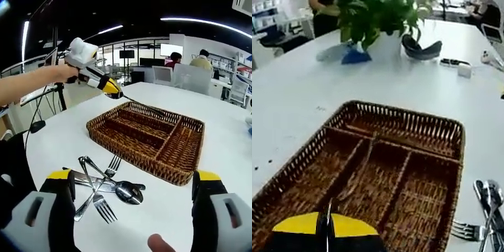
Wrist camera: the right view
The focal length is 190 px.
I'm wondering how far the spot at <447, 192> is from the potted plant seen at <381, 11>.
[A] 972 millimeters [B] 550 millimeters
[B]
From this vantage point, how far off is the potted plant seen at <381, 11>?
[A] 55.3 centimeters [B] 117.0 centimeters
[A]
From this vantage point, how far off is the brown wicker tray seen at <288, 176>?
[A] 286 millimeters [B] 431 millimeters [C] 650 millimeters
[A]
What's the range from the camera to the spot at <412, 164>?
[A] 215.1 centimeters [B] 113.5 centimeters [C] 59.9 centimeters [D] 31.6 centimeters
[D]
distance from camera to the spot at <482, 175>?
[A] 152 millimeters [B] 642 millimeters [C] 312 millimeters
[C]
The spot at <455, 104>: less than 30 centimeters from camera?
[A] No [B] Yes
[A]
